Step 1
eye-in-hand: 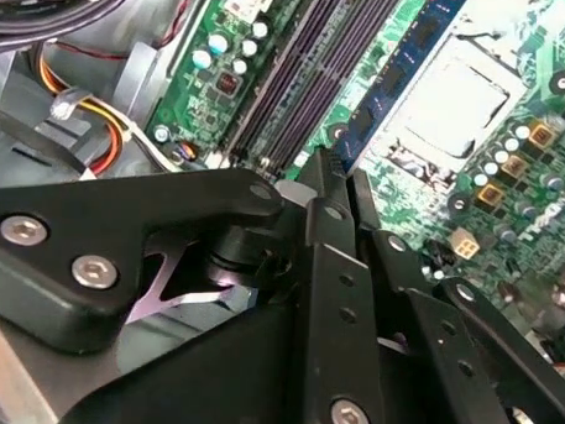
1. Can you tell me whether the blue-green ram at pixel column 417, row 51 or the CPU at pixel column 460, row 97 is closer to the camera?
the blue-green ram
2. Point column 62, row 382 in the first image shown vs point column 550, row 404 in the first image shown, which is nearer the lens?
point column 62, row 382 in the first image shown
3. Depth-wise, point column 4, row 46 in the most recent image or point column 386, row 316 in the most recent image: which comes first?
point column 386, row 316 in the most recent image
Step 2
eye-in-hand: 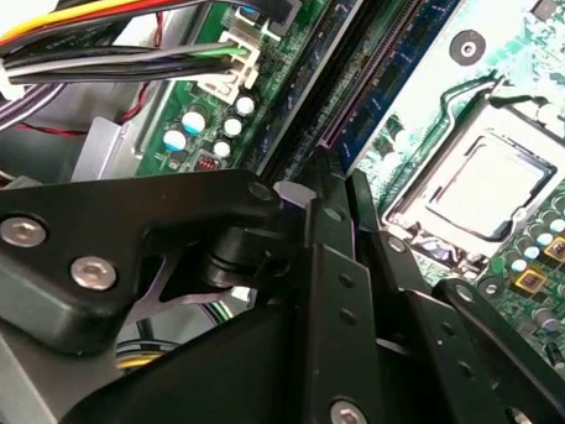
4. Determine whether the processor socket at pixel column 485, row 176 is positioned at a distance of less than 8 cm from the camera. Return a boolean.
false
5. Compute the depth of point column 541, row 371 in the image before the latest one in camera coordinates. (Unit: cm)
~10.1 cm
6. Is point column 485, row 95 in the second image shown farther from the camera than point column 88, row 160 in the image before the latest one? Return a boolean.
false
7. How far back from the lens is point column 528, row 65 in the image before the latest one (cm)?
~21.8 cm
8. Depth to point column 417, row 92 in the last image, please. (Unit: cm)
~16.8 cm
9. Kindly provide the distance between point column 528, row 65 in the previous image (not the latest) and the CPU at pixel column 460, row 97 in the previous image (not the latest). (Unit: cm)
~3.4 cm
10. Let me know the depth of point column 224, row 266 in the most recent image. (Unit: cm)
~11.4 cm
